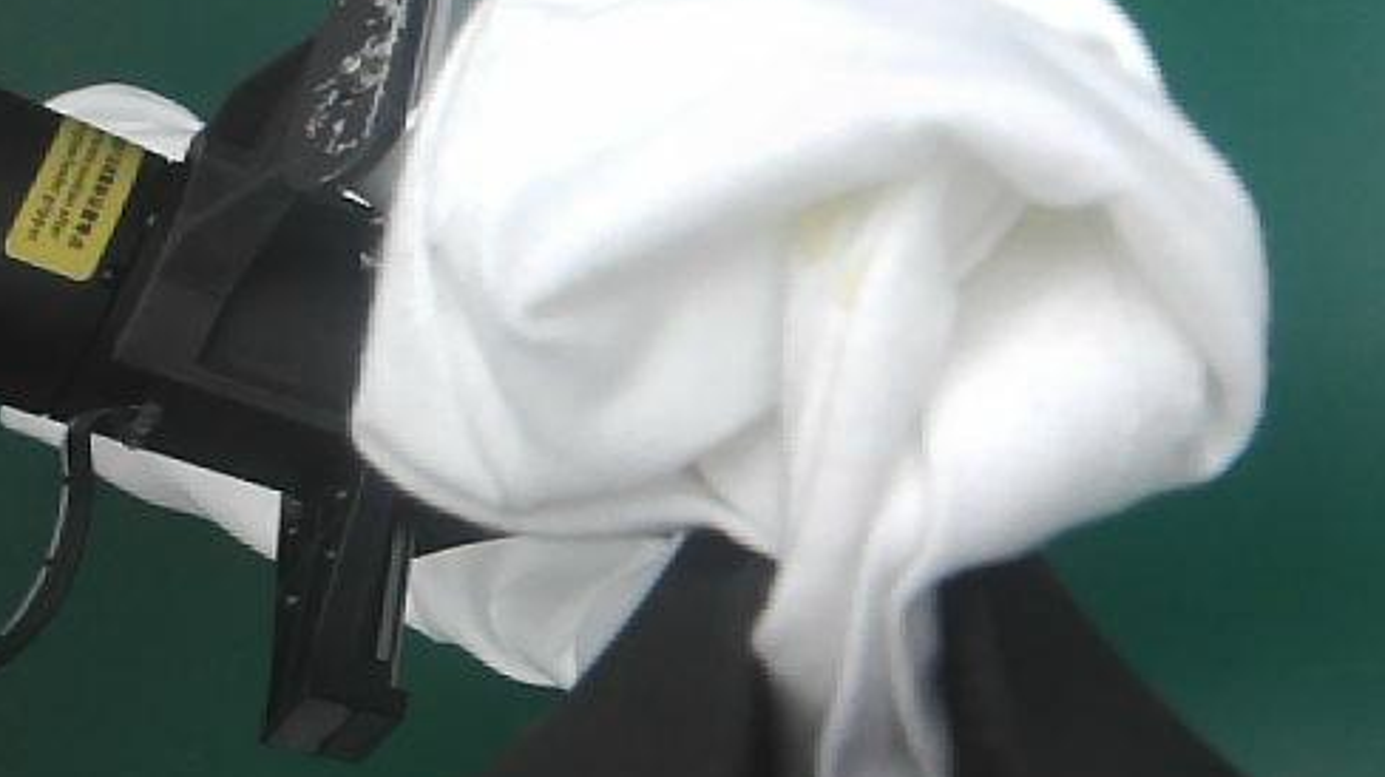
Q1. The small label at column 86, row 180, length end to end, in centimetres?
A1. 2.6 centimetres.

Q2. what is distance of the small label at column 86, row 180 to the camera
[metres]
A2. 0.245 metres.

